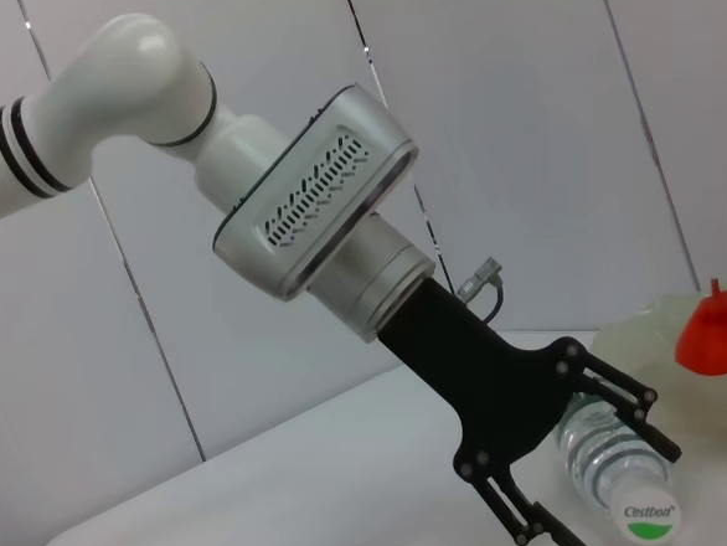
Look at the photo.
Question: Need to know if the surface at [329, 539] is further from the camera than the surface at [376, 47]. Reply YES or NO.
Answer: NO

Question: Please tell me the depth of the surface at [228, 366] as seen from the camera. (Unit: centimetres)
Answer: approx. 92.4 cm

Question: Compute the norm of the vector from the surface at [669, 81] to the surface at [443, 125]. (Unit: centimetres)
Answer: approx. 33.1 cm

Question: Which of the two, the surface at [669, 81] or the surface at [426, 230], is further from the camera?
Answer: the surface at [426, 230]

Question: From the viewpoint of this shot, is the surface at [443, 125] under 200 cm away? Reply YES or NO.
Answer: YES

